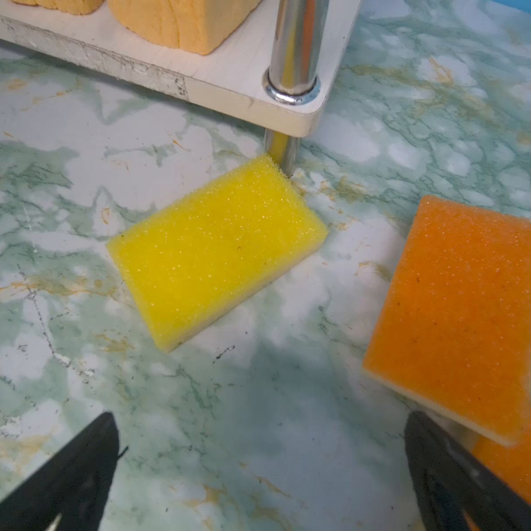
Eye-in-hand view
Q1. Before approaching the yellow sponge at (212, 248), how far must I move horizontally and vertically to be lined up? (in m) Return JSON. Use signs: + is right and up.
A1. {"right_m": -0.026, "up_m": 0.014}

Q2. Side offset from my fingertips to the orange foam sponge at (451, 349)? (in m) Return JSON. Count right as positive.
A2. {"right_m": 0.096}

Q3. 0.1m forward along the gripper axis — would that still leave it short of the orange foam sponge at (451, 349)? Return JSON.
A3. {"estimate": false}

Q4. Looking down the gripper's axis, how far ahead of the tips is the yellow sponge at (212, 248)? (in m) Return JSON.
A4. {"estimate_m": 0.095}

